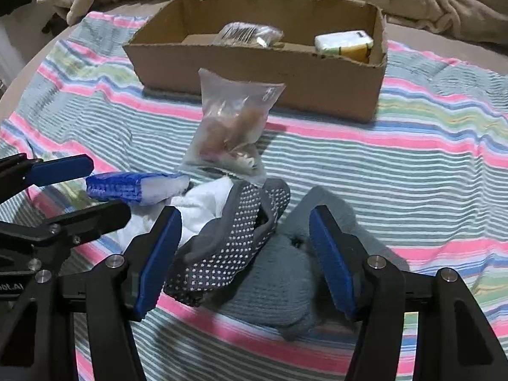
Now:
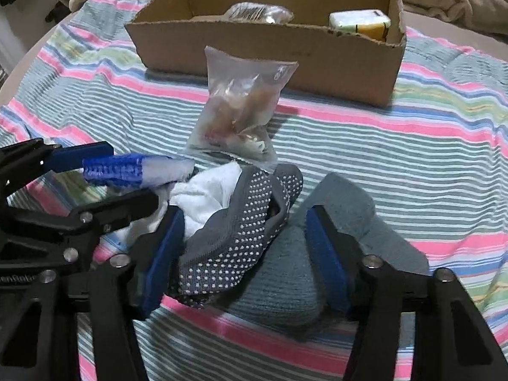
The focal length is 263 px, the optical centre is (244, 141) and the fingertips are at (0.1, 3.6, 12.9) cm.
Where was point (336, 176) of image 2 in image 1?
[321, 189]
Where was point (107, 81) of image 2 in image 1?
[106, 98]
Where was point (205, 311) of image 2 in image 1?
[199, 312]
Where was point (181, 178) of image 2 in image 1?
[177, 193]
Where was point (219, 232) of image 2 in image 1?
[213, 237]
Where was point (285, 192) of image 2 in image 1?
[273, 204]
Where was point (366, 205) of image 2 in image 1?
[347, 215]
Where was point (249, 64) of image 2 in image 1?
[240, 86]
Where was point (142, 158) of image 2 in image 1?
[141, 177]
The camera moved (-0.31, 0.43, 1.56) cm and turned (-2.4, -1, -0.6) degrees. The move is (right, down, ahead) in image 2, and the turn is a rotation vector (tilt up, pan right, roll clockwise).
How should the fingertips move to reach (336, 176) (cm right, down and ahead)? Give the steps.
Match in image 1: (321, 189)
Lens distortion: too large to triangulate
Estimated depth: about 16.3 cm
Right of the camera: about 6.0 cm
Down from the camera: about 2.3 cm
Offset = (right, down, depth) - fingertips = (6.0, 2.3, 16.3) - (0.1, 3.6, 12.9) = (5.9, -1.3, 3.4) cm
Would the fingertips close on that exact spot? no
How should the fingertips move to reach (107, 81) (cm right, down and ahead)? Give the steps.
Match in image 1: (106, 98)
Lens distortion: too large to triangulate
Estimated depth: about 27.4 cm
Right of the camera: about -16.1 cm
Down from the camera: about -7.1 cm
Offset = (right, down, depth) - fingertips = (-16.1, -7.1, 27.4) - (0.1, 3.6, 12.9) = (-16.2, -10.7, 14.5) cm
Would the fingertips close on that exact spot? no
